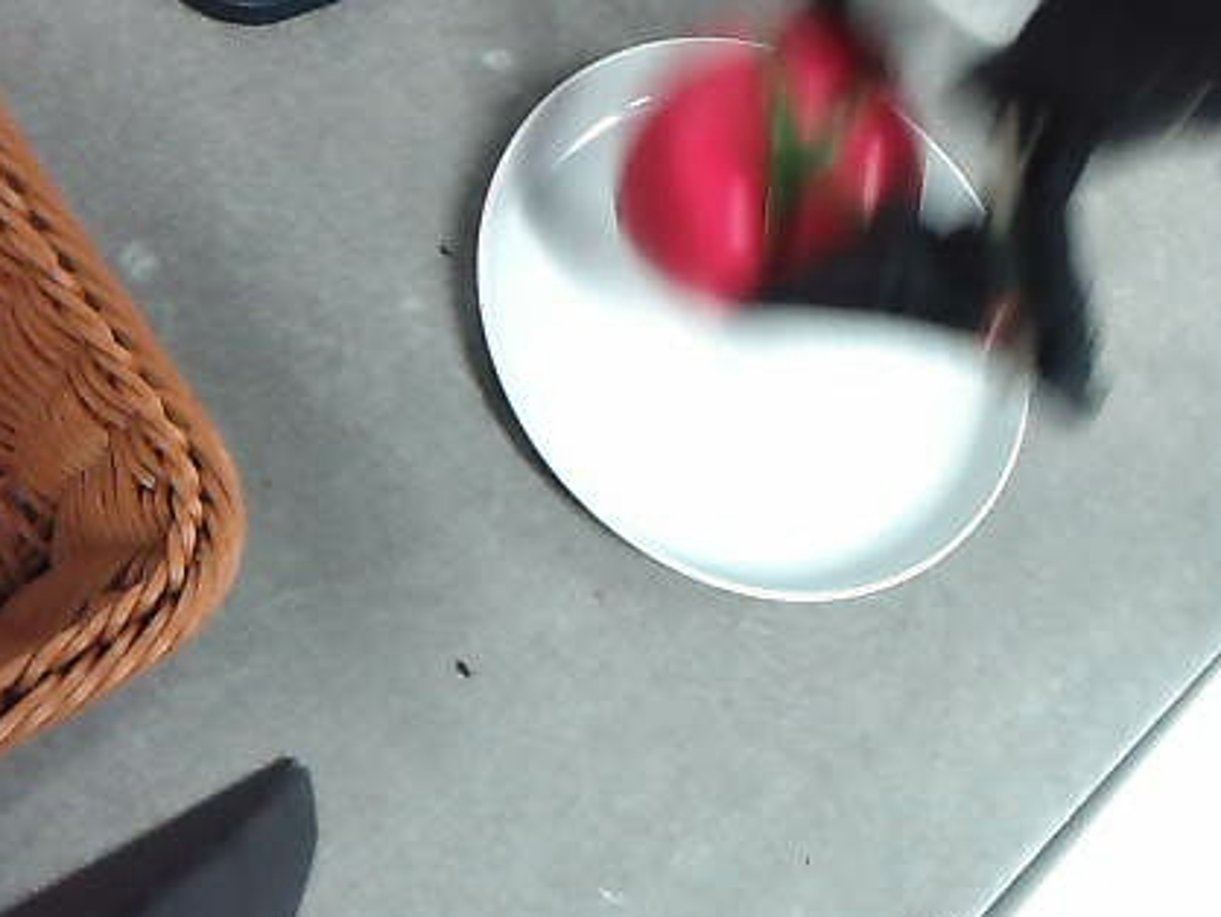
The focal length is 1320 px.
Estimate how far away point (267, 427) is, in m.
0.35
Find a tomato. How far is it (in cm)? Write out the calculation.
Position in the image: (763, 162)
Opposite edges: (628, 235), (891, 96)
Apparent size = √((891 - 628)² + (235 - 96)²) = 297 px
Actual size ≈ 7.1 cm
Depth = focal length · actual size / apparent size = 1320 · 7.1 / 297 = 31.6 cm
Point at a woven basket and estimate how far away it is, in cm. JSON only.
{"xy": [48, 527], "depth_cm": 31.3}
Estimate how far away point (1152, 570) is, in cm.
47.1
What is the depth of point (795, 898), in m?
0.38
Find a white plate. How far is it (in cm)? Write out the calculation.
Position in the image: (781, 454)
Opposite edges: (526, 120), (917, 574)
Apparent size = √((917 - 526)² + (574 - 120)²) = 599 px
Actual size ≈ 18.2 cm
Depth = focal length · actual size / apparent size = 1320 · 18.2 / 599 = 40.1 cm
